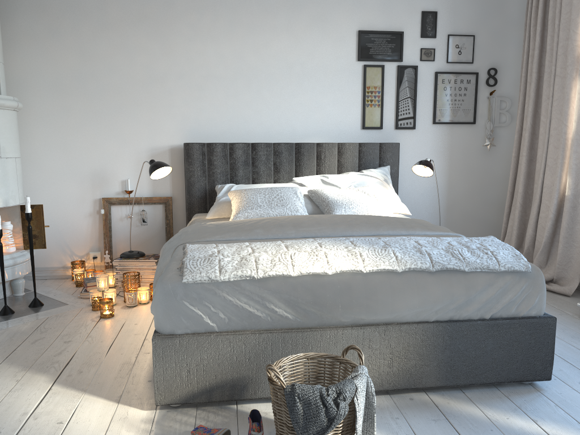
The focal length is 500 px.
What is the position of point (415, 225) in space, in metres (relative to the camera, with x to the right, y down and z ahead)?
(0.71, -0.01, 2.84)

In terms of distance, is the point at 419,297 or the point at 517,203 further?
the point at 517,203

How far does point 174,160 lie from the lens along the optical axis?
3926mm

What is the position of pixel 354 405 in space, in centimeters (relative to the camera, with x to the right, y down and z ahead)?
(20, 56, 156)

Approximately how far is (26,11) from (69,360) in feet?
8.69

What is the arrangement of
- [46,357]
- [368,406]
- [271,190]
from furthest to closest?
[271,190], [46,357], [368,406]

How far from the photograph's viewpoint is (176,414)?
193cm

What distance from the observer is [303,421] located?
1489 millimetres

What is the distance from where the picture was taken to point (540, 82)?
3728 mm

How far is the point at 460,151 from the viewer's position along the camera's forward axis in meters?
4.21

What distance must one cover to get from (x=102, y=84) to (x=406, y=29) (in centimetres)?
240

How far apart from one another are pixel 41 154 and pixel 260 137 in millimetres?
1665

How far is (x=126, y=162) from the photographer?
389 centimetres

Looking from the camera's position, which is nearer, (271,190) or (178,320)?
(178,320)

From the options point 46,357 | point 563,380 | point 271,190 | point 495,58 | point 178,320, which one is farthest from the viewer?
point 495,58

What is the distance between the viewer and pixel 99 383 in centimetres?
219

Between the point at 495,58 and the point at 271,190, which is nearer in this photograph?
the point at 271,190

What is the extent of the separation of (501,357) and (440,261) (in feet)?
1.61

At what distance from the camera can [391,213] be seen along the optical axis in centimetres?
343

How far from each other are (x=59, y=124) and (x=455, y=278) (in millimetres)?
3133

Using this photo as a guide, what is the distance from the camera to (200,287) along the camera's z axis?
189 centimetres

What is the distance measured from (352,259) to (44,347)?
169 cm

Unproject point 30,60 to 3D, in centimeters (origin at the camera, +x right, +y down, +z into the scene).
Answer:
(-191, -122, 368)
